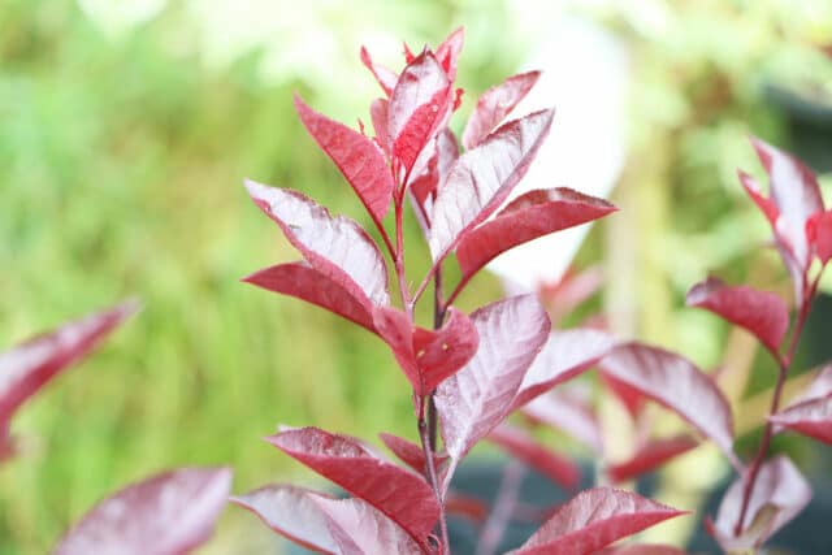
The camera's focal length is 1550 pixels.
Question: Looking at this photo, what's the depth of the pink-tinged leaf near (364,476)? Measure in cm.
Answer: That's 42 cm.

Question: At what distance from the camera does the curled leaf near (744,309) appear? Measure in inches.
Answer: Close to 21 in.

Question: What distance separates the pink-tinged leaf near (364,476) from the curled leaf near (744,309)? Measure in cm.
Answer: Approximately 16 cm.

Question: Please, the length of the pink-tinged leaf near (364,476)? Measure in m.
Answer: I'd put the pink-tinged leaf near (364,476) at 0.05 m.

